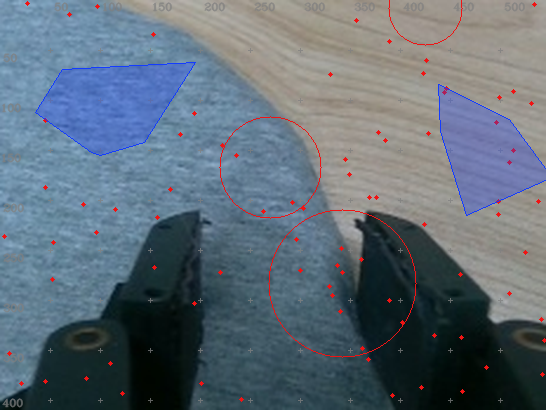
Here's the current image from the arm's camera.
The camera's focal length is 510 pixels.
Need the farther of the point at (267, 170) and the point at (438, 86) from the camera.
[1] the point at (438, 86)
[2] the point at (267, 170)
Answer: 1
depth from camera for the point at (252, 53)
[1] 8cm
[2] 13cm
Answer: 2
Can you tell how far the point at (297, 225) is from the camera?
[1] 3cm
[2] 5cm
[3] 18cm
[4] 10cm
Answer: 4
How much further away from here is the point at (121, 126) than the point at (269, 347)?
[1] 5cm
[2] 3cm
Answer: 2
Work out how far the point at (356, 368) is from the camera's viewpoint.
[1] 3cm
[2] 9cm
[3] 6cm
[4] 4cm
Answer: 2
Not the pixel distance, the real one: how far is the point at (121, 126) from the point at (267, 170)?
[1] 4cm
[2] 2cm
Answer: 1
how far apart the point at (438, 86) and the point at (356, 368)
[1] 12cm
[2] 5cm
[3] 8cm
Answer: 3
